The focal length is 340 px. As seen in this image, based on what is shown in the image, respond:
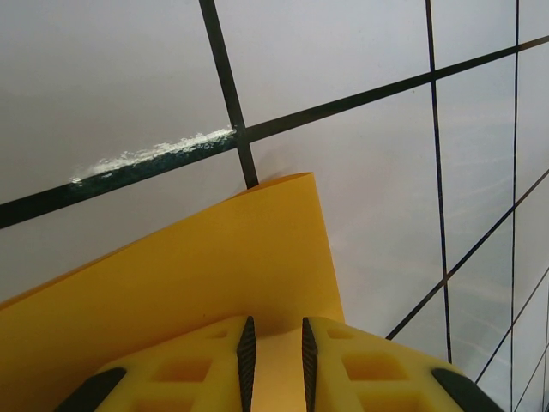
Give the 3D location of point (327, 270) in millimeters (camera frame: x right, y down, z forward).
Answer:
(18, 20, 110)

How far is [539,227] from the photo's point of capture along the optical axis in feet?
0.90

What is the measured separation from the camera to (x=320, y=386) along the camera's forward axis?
6.3cm

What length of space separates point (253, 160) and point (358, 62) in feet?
0.17

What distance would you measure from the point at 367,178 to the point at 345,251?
27mm

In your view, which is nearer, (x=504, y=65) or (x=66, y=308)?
(x=66, y=308)

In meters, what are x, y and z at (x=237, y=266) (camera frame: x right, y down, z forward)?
(-0.009, 0.015, 0.089)

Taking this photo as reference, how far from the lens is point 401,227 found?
14.0 centimetres

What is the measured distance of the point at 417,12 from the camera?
0.418 feet

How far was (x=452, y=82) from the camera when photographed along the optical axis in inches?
5.98

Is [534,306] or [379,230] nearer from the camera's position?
[379,230]

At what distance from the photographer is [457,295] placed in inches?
7.34

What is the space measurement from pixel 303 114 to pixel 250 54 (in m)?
0.02

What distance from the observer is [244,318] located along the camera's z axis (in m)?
0.09

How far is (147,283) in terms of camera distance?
75 millimetres

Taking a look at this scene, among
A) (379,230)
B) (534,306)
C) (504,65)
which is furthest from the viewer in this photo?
(534,306)

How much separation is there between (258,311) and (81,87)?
0.07 metres
